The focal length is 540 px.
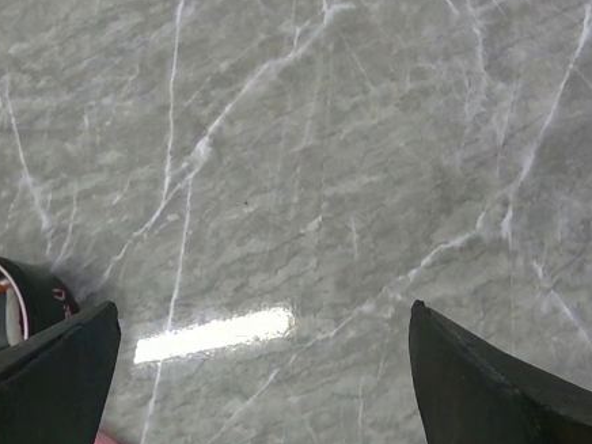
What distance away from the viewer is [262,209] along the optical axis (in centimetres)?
37.5

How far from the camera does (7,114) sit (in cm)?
44.7

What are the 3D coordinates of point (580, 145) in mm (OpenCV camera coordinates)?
(176, -47, 337)

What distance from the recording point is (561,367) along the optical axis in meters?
0.311

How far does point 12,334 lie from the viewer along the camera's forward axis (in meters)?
0.319

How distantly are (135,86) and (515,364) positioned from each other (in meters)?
0.389

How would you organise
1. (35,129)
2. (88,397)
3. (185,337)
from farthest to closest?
(35,129), (185,337), (88,397)

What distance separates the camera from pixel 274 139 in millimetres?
385

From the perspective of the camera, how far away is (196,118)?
15.90 inches

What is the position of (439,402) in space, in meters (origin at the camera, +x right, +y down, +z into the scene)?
(0.032, 0.040, 0.118)

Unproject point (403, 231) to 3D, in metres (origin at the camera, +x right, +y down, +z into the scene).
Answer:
(0.070, 0.006, 0.349)

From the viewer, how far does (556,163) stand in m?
0.338

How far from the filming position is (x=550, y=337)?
0.316 m

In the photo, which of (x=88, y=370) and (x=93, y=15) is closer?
(x=88, y=370)

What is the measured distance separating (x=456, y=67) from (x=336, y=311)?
0.182 meters

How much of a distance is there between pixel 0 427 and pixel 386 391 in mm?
276

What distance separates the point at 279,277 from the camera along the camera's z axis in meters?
0.362

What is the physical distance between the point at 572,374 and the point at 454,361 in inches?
9.65

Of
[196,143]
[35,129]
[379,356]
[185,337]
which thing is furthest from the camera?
[35,129]

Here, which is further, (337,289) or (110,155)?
(110,155)

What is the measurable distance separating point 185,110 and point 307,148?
0.102 meters

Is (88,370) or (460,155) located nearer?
(88,370)

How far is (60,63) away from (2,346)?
0.808 feet
